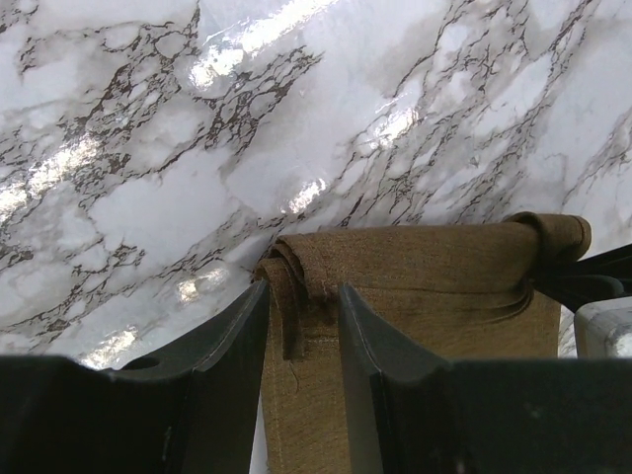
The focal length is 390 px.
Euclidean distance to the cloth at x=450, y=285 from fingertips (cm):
10.7
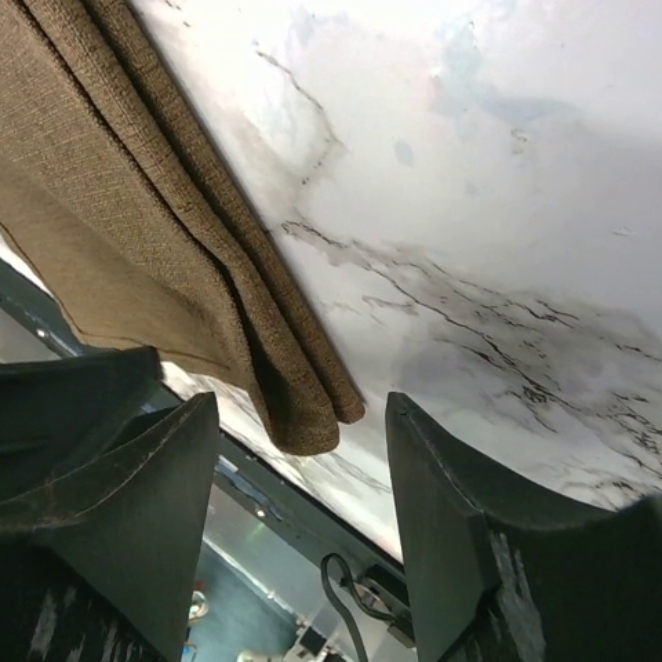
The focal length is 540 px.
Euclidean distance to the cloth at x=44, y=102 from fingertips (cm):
10.6
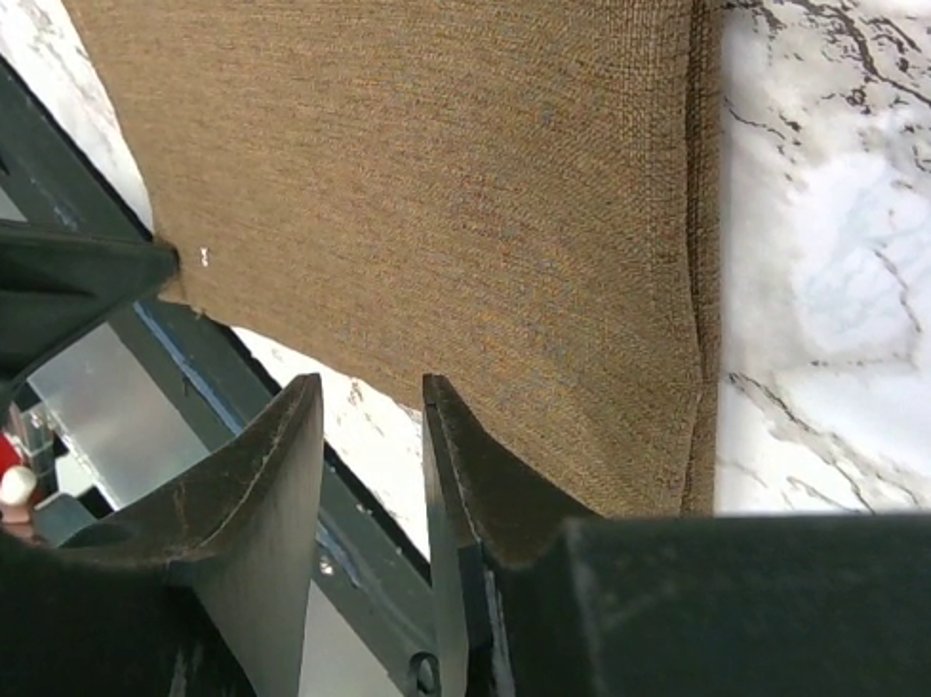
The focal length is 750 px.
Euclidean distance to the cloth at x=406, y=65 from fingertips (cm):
8.0
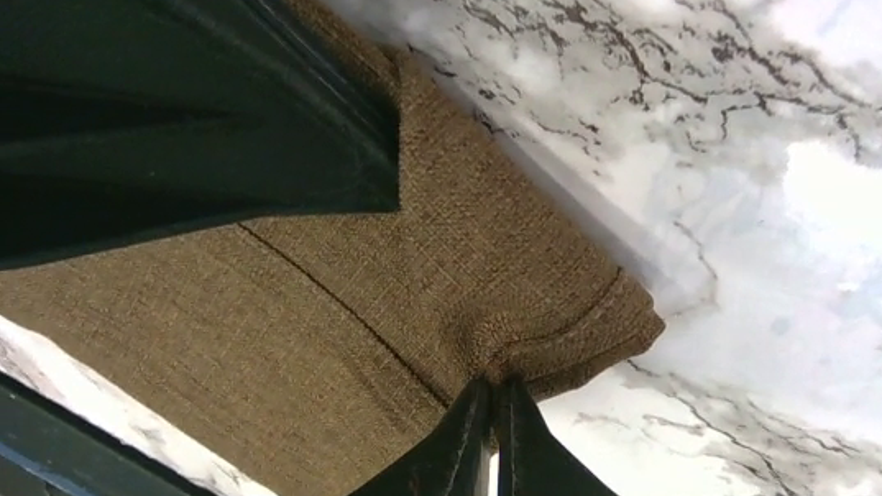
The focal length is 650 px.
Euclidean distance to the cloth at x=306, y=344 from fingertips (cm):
6.2
